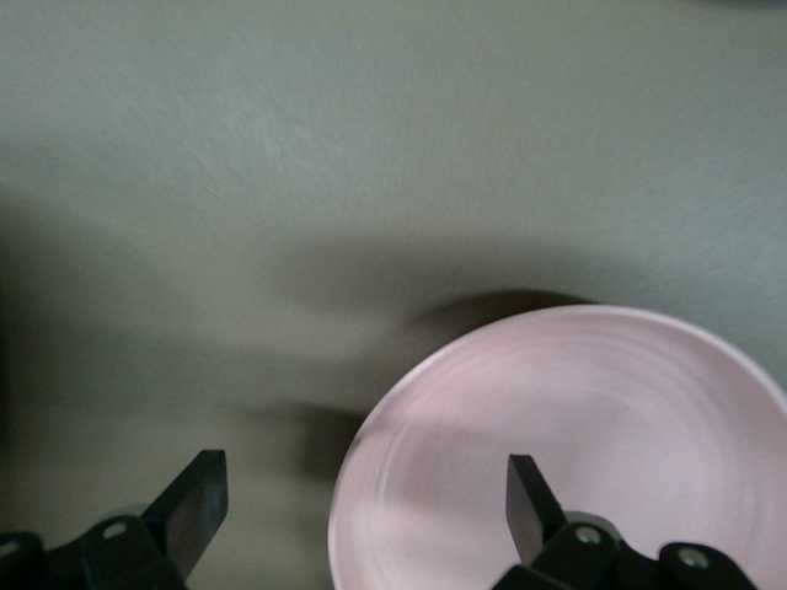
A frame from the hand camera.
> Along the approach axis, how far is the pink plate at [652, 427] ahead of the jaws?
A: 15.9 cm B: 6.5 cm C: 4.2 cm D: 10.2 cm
C
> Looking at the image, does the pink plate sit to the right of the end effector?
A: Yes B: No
A
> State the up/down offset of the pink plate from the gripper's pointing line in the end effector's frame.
Up: 0.4 cm
